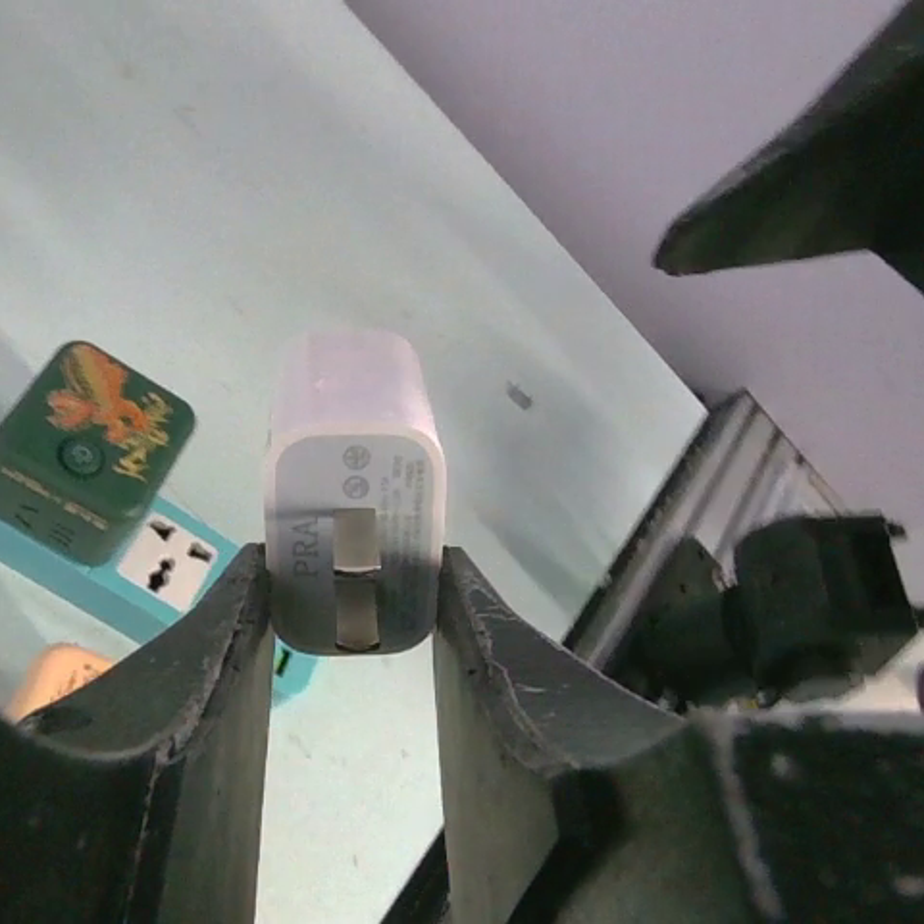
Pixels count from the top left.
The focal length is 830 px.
1. Can you estimate how wide the white plug @ [357, 457] actually is?
[A] 0.04 m
[B] 0.03 m
B
2. Say the depth of the white plug @ [357, 457].
[A] 0.07 m
[B] 0.35 m
[C] 0.12 m
[D] 0.20 m
C
3. What's the biggest dimension of the white plug @ [357, 457]?
[A] 0.04 m
[B] 0.05 m
B
